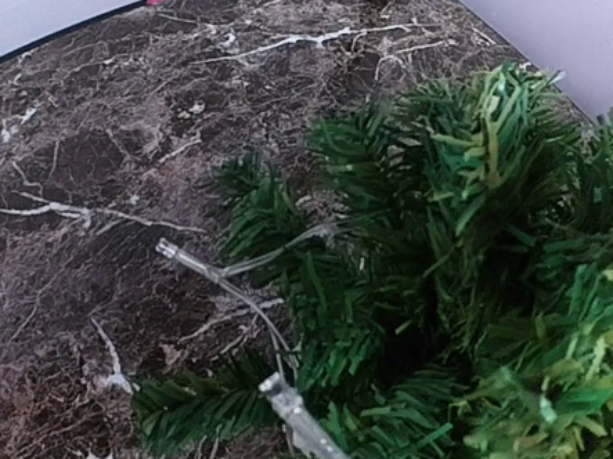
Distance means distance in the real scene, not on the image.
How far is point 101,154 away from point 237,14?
0.235 m

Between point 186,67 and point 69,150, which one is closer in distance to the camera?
point 69,150

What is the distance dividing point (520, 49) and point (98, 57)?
0.607 m

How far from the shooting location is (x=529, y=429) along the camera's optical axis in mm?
93

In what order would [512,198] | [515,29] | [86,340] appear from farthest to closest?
[515,29] > [86,340] > [512,198]

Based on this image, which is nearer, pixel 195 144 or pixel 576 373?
pixel 576 373

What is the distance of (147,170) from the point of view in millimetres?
372

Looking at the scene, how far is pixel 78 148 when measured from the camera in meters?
0.367

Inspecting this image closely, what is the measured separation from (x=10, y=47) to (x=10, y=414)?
37.5 cm

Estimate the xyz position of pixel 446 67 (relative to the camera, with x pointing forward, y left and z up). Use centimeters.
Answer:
(52.9, -16.5, 19.6)

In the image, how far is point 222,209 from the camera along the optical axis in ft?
1.203

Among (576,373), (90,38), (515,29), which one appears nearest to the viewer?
(576,373)

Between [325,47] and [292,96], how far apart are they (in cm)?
9.2

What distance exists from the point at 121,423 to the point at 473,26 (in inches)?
24.83

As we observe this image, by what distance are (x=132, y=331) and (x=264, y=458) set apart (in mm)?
124

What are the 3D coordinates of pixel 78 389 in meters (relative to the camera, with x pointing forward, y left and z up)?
(0.280, 0.153, -0.105)

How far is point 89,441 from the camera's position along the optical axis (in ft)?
0.869

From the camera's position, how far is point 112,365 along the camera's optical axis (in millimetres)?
293

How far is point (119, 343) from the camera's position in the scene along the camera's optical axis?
0.302 m

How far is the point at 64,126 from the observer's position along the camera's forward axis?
37.4cm

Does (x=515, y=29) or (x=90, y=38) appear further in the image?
(x=515, y=29)

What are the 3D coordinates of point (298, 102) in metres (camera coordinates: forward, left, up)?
(0.443, 0.009, 0.121)

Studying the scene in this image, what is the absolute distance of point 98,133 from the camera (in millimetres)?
378
